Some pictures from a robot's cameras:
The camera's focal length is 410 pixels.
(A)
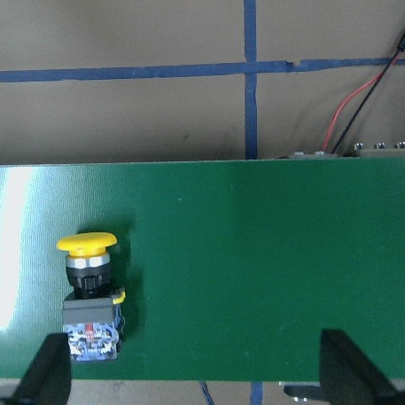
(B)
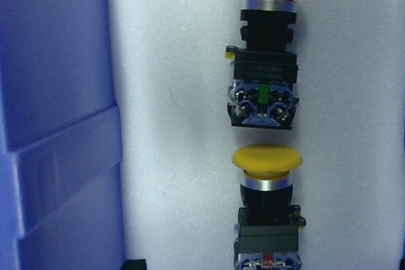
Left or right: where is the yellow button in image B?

right

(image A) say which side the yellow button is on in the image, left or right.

left

